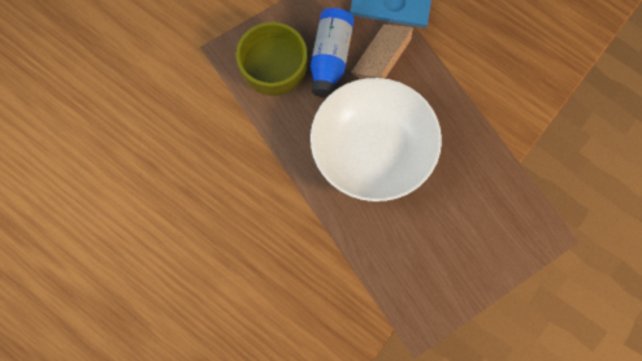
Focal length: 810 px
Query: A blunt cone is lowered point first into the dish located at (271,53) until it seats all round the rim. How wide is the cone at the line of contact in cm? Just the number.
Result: 8.5
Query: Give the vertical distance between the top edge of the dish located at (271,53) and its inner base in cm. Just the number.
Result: 3.3
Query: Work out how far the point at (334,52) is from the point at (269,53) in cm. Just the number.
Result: 10.0
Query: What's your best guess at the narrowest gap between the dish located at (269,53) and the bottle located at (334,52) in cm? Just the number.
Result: 0.6
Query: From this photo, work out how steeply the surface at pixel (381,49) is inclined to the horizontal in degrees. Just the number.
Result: 40
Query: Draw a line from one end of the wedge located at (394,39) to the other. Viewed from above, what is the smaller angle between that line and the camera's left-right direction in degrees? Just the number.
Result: 57
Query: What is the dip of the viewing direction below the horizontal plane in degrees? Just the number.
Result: 73
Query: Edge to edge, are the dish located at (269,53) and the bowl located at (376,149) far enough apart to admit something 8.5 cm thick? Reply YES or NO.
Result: NO
